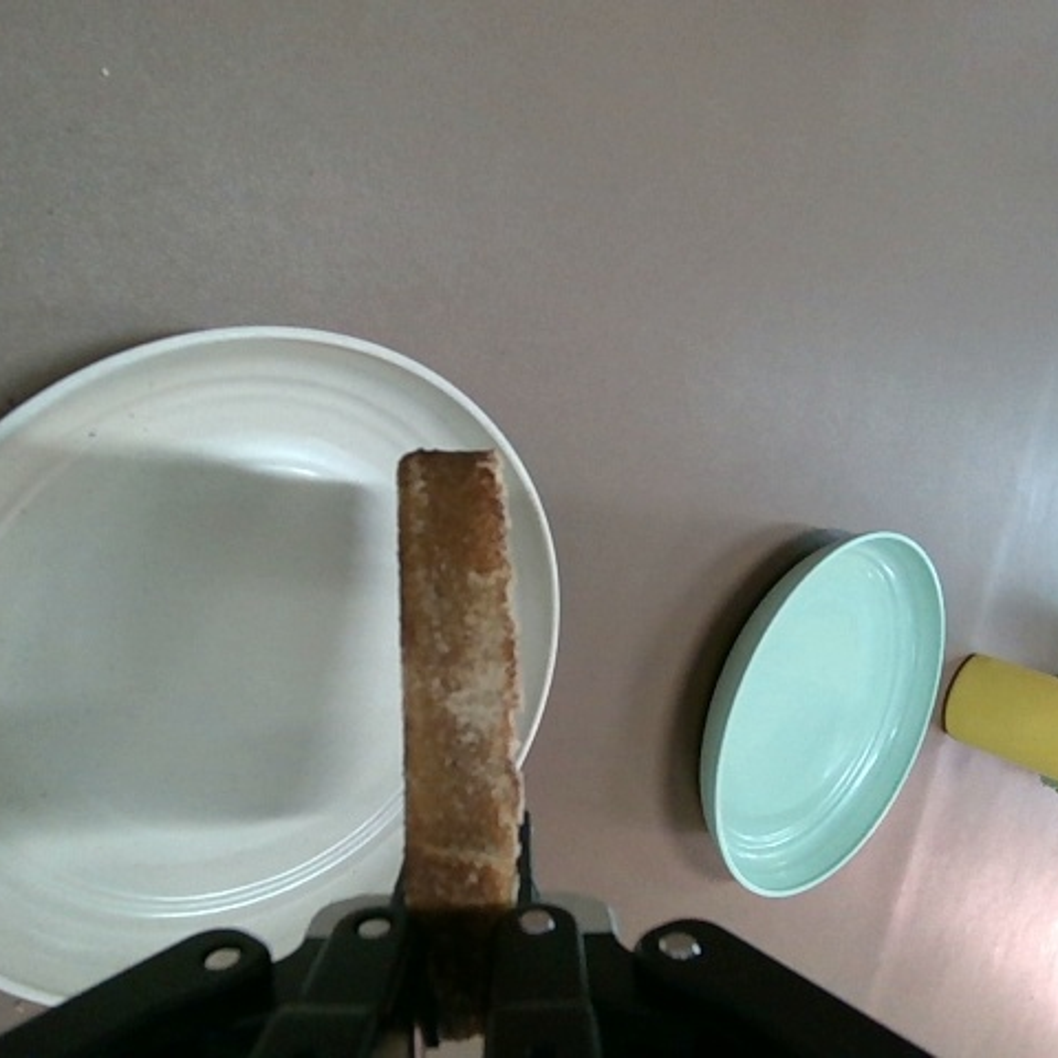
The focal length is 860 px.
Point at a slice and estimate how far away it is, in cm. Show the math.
Location: (459, 706)
Endpoints: (456, 452), (465, 908)
Size in the image = √((465 − 456)² + (908 − 452)²) = 456 px
True size ≈ 6.7 cm
Distance from the camera = focal length × true size ÷ size in the image = 860 × 6.7 ÷ 456 = 12.6 cm
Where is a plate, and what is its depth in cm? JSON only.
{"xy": [18, 640], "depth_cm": 20.6}
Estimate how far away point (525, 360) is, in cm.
29.9
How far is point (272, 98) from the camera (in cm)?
22.8
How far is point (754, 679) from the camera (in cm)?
41.6
